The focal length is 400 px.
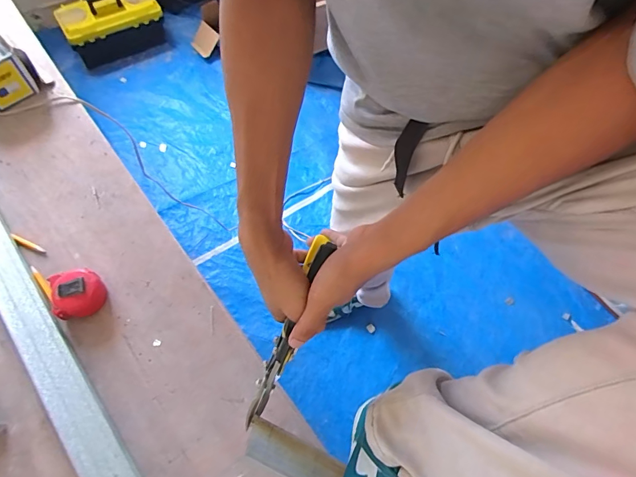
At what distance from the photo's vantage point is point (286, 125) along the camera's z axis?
375mm

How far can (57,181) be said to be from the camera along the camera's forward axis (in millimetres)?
681

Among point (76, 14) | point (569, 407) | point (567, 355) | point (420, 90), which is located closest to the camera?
point (569, 407)

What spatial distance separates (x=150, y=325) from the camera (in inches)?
22.52

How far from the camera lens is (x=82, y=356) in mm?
553

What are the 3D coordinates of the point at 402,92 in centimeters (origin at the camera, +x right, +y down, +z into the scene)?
(7.4, -13.0, 35.5)

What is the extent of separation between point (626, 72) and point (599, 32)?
4.8cm

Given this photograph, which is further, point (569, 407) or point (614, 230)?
point (614, 230)

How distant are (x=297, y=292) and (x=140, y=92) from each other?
5.621ft

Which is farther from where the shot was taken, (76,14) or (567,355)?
(76,14)

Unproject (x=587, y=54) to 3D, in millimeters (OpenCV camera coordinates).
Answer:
(179, -122, 266)

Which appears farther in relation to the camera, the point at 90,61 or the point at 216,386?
the point at 90,61

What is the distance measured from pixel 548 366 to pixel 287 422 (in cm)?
34.4

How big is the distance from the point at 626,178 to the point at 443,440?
25.6 cm

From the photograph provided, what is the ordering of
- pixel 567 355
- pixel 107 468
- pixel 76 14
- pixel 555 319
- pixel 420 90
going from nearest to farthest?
pixel 567 355 → pixel 420 90 → pixel 107 468 → pixel 555 319 → pixel 76 14

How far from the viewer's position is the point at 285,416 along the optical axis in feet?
1.720

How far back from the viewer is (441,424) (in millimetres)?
339

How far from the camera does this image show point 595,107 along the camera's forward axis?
25.5 centimetres

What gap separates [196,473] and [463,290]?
114.1 centimetres

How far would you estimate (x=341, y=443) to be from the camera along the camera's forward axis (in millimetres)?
1156

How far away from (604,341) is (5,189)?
2.714 feet

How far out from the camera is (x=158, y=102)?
1756mm

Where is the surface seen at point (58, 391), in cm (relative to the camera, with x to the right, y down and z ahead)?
(-32.4, 19.1, 50.5)
